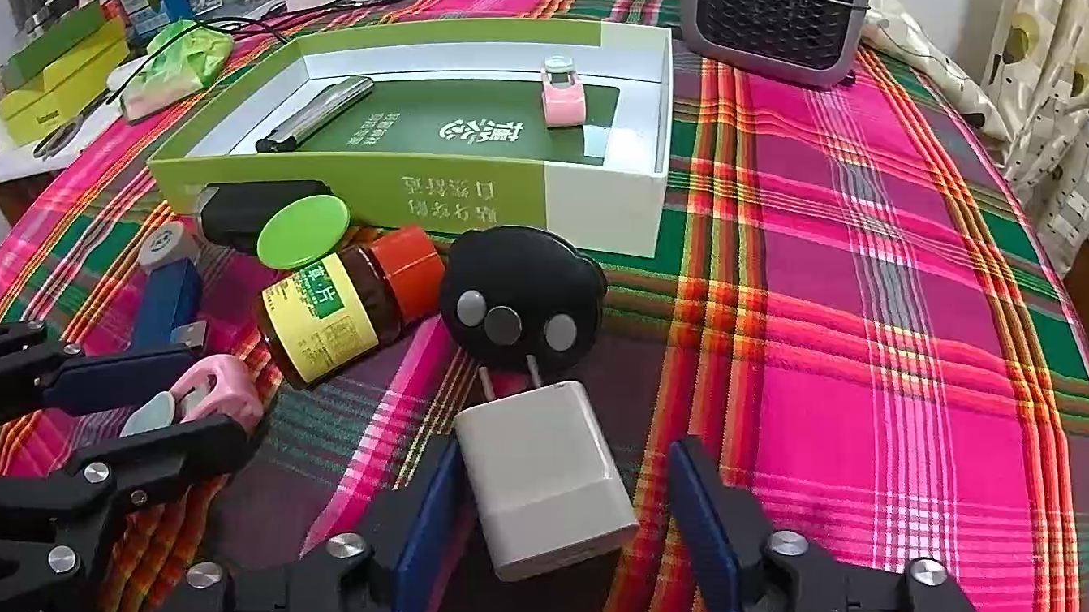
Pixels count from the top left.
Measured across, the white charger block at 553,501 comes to 0.031 metres.
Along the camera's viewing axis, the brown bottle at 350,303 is 0.126 metres out.
